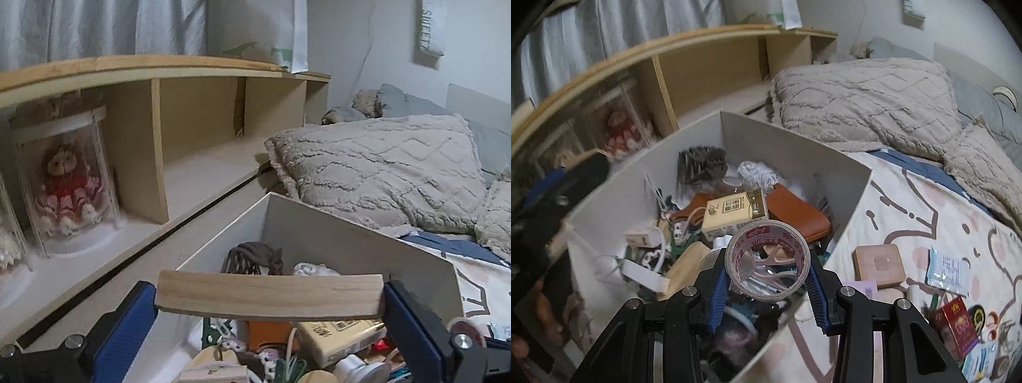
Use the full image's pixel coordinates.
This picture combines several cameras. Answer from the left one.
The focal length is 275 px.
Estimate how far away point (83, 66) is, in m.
0.235
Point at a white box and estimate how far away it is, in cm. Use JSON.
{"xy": [358, 231], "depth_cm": 32.3}
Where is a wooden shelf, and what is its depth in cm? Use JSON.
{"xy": [162, 71], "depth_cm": 35.2}
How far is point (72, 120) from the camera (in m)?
0.292
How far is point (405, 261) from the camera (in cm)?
30.7
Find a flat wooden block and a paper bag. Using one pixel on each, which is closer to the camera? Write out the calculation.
Flat wooden block: at (268, 292), depth ≈ 10.9 cm
Paper bag: at (268, 13), depth ≈ 62.3 cm
Depths: 10.9 < 62.3
Closer to the camera: flat wooden block
